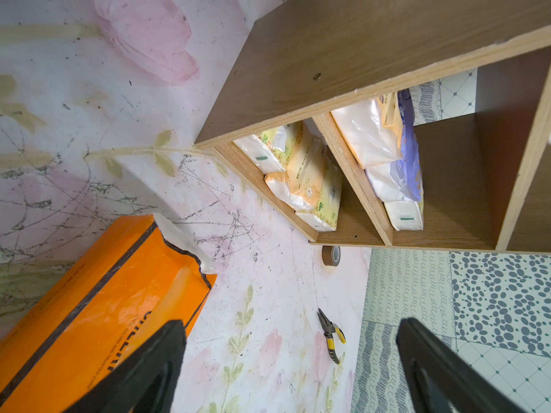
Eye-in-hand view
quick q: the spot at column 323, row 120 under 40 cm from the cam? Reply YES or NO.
YES
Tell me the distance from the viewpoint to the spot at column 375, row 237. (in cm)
Depth: 42.6 cm.
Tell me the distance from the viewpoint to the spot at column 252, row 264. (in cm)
That's 37.1 cm.
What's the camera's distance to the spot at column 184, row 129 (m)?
0.290 m.
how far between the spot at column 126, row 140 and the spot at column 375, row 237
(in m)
Around 0.402 m.
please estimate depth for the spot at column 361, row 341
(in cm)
Around 80.4 cm.
